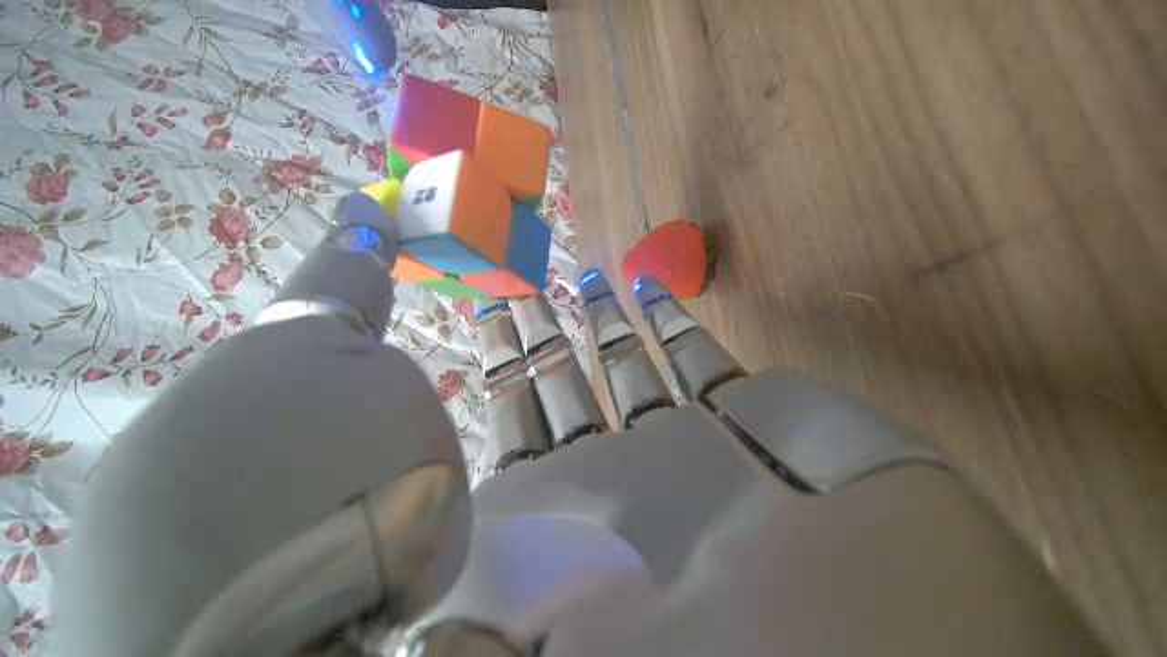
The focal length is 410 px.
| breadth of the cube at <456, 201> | 0.032 m |
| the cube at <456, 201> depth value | 0.113 m |
